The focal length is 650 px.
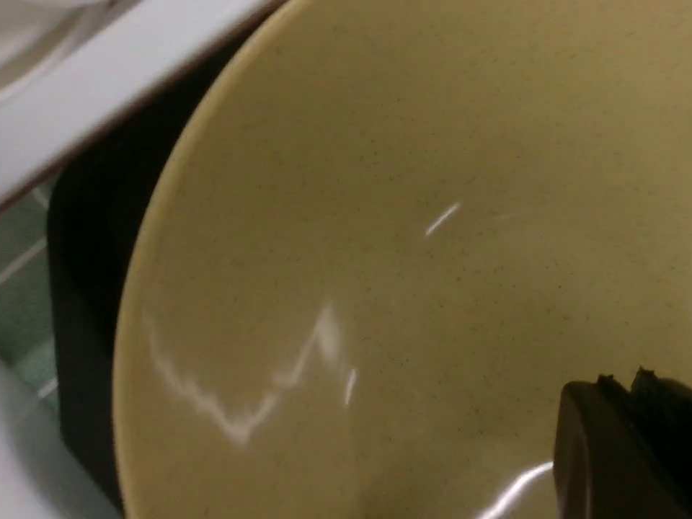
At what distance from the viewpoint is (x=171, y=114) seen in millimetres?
224

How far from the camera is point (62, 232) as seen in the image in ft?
0.74

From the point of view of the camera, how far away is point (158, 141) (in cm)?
22.5

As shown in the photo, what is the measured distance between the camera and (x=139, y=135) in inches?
8.85

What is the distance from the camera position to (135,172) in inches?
8.89

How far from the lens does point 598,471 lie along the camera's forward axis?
90mm

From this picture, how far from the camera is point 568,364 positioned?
0.737 ft

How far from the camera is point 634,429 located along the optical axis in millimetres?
96
